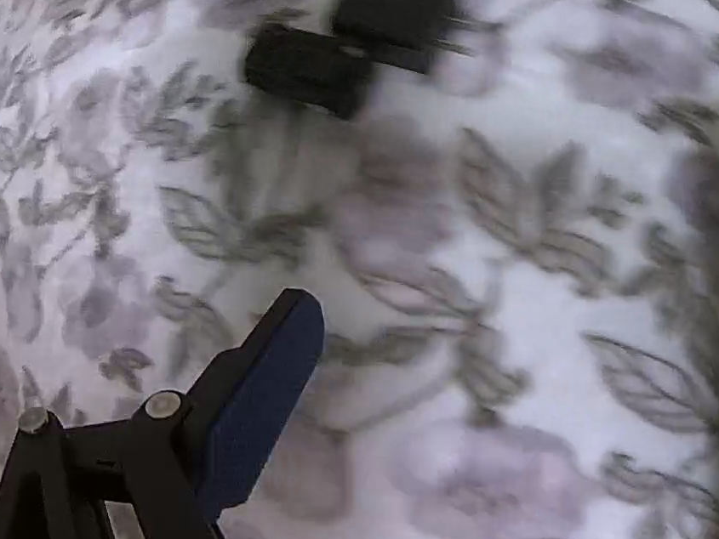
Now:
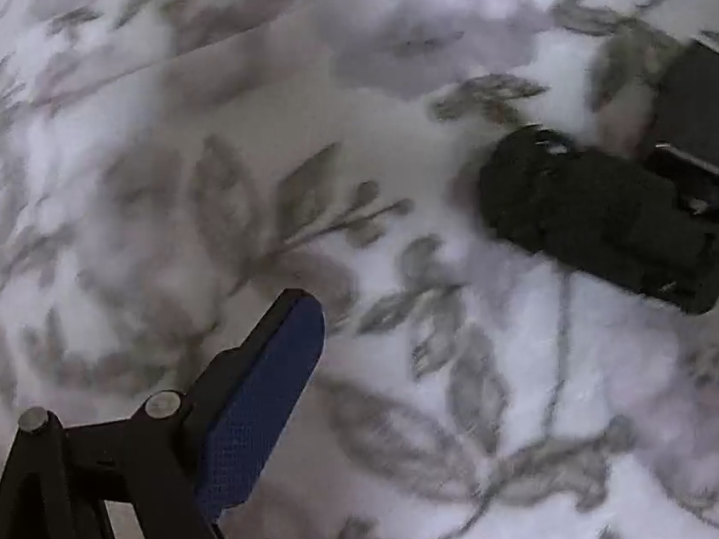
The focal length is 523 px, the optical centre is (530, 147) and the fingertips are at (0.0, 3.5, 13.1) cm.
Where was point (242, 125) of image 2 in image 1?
[151, 59]
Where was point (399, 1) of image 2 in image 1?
out of view
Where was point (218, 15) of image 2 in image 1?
[149, 2]
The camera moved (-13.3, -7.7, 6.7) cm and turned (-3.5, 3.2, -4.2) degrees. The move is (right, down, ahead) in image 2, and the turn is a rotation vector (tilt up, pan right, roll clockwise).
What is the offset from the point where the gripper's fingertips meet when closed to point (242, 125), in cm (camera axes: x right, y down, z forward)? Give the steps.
In image 1: (151, 59)
Lens distortion: too large to triangulate
Depth by eye ≈ 16.3 cm
Right of the camera ≈ -10.0 cm
Down from the camera ≈ -0.8 cm
Offset = (right, down, depth) − fingertips = (-10.0, -0.8, 16.3) − (0.0, 3.5, 13.1) = (-10.0, -4.3, 3.2) cm
Would closing now pinch that exact spot? no
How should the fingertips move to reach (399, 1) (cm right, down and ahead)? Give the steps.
In image 1: out of view, so can't triangulate
Depth by eye ≈ 17.3 cm
Right of the camera ≈ -4.6 cm
Down from the camera ≈ -5.1 cm
Offset = (right, down, depth) − fingertips = (-4.6, -5.1, 17.3) − (0.0, 3.5, 13.1) = (-4.6, -8.6, 4.2) cm
Would closing now pinch that exact spot? no
